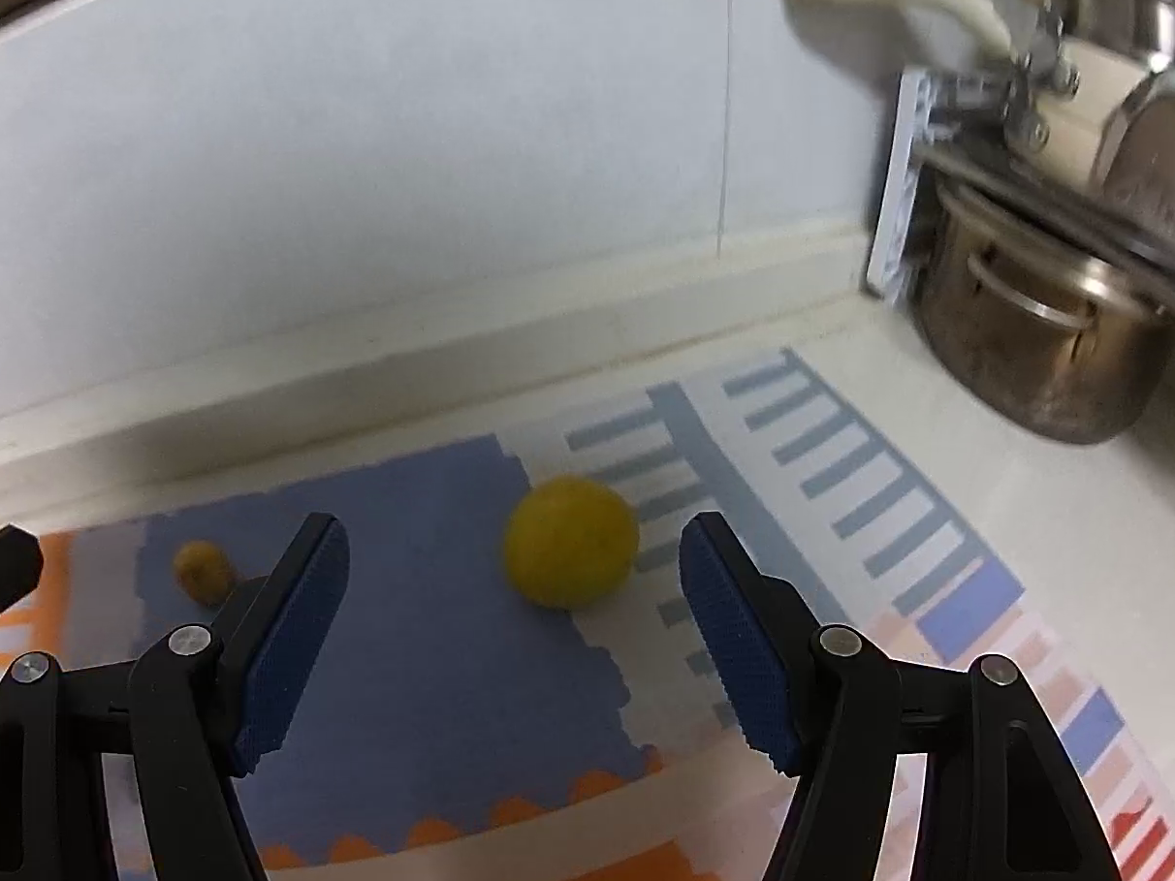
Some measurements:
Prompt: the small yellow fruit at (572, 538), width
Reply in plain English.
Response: It's about 5cm across.

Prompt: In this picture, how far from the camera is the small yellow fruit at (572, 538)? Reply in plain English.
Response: 20cm, roughly.

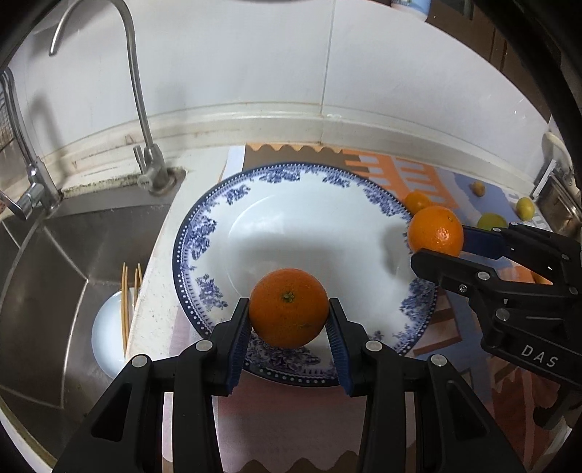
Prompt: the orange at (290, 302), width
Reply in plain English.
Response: It's about 4cm across.

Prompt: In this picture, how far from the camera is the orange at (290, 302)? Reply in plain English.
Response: 10cm, roughly.

